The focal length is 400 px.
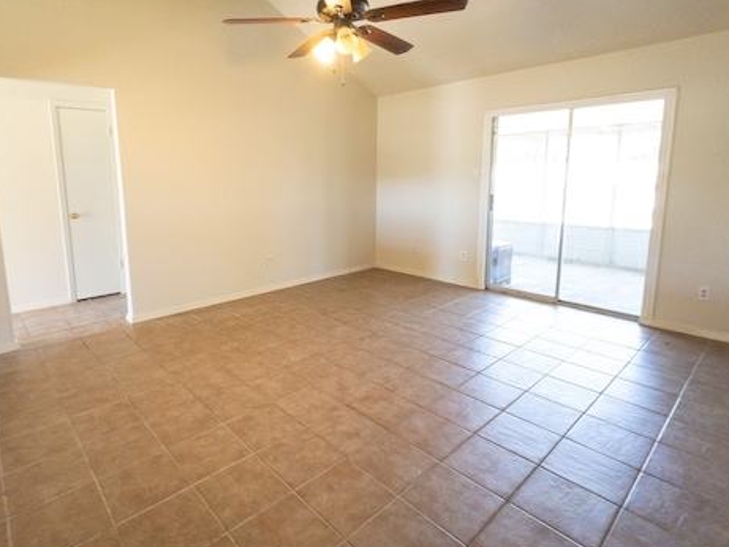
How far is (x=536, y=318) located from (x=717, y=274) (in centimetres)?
144

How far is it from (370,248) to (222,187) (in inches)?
105

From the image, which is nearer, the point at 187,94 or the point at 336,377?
the point at 336,377

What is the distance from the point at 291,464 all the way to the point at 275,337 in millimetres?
1612

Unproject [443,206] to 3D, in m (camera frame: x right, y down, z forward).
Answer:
(1.01, -0.92, 5.42)

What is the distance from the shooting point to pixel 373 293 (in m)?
4.96

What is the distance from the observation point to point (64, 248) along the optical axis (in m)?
4.17

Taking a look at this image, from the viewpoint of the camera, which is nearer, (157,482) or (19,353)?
(157,482)

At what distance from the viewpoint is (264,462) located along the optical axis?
207 centimetres

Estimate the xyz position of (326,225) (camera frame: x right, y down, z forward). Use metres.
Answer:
(-0.55, -0.68, 5.41)

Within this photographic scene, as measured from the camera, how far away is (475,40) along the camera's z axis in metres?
4.03

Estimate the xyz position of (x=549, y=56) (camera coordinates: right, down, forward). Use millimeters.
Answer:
(1837, -2219, 4104)

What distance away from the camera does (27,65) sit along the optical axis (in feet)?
8.95

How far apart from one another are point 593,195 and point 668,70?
115 inches

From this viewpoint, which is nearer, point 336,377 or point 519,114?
point 336,377

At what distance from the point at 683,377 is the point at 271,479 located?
294 centimetres

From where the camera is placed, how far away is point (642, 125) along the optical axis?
582 cm

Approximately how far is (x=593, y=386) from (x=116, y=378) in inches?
131

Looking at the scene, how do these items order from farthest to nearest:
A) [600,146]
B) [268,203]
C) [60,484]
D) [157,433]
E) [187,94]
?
[600,146], [268,203], [187,94], [157,433], [60,484]

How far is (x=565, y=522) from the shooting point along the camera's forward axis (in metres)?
1.87

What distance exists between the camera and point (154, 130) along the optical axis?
3.53 m

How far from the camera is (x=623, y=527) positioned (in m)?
1.87

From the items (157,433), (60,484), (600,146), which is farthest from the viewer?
(600,146)
